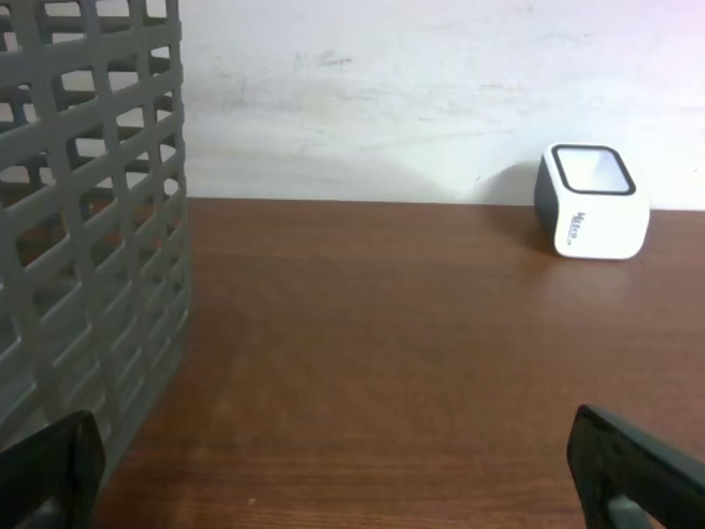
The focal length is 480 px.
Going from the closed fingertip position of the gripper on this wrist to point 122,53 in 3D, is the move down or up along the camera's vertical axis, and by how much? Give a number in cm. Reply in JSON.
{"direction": "up", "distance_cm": 12.5}

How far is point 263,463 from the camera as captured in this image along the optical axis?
28.1 cm

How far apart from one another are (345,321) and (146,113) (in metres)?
0.233

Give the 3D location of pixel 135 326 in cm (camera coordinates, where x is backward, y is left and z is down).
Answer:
(-25.1, 11.6, 3.3)

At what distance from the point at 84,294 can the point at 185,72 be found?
444mm

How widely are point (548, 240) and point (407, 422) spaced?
0.306 meters

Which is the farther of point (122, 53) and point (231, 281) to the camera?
point (231, 281)

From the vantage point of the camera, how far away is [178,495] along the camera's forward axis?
0.261 m

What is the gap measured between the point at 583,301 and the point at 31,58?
0.435 m

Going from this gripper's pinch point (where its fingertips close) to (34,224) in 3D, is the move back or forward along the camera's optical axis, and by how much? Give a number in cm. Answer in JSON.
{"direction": "forward", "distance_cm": 6.6}

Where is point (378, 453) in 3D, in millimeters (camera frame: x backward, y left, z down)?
(-290, -15, 115)

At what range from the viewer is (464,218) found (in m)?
0.586

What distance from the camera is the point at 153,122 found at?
240 mm

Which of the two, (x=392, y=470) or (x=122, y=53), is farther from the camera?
(x=392, y=470)

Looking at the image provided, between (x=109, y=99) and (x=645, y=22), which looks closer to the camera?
(x=109, y=99)

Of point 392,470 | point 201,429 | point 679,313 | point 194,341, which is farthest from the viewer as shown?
point 679,313

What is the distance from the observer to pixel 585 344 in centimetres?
38.4

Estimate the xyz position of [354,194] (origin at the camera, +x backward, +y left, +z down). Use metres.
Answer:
(-0.631, -0.002, -0.092)

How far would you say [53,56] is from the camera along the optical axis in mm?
161

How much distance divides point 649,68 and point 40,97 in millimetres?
609

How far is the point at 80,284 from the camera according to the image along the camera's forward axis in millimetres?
192

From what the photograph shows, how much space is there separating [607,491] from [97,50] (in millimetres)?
216

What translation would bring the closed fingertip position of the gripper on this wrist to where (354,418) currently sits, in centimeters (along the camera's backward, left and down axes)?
(-21.8, -0.5, 6.7)

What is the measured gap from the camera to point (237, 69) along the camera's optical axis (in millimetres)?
559

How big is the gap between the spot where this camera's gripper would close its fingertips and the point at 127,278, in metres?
0.186

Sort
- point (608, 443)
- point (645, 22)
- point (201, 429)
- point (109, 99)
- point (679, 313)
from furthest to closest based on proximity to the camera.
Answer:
point (645, 22) → point (679, 313) → point (201, 429) → point (109, 99) → point (608, 443)

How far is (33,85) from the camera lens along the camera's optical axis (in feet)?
0.499
